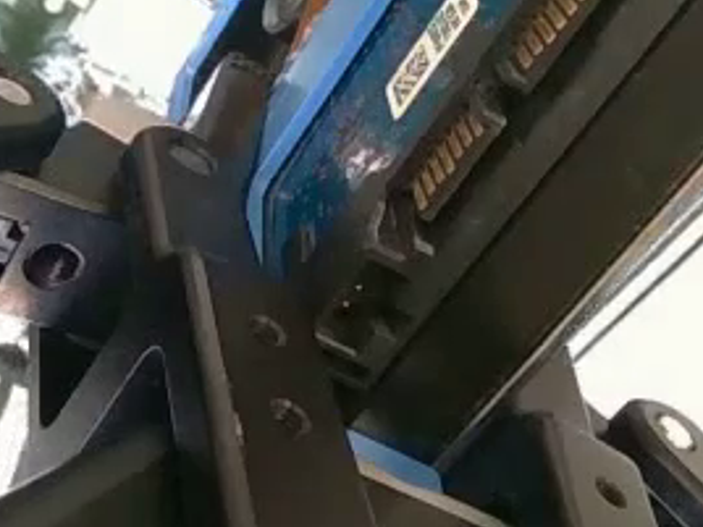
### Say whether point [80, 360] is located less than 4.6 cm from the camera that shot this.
No.

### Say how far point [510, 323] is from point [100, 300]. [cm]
Roughly 4.3 cm.

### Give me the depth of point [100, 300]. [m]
Roughly 0.111 m.

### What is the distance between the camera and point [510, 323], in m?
Roughly 0.105 m.

